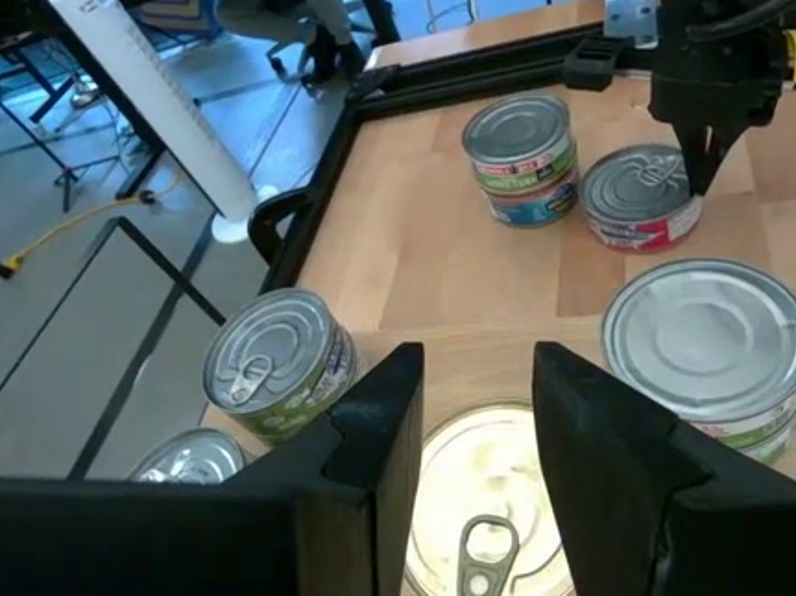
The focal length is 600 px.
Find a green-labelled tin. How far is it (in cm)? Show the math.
Location: (281, 358)
Opposite edges: (226, 410), (331, 317)
Size in pixels = √((331 − 226)² + (410 − 317)²) = 140 px
Actual size ≈ 7.7 cm
Distance = focal length × actual size ÷ size in pixels = 600 × 7.7 ÷ 140 = 33.0 cm
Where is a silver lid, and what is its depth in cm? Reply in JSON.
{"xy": [708, 331], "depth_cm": 26.2}
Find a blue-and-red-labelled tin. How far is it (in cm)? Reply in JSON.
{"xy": [536, 209], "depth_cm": 47.6}
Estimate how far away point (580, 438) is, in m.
0.083
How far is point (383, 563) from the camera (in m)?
0.067
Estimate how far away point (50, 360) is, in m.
2.066
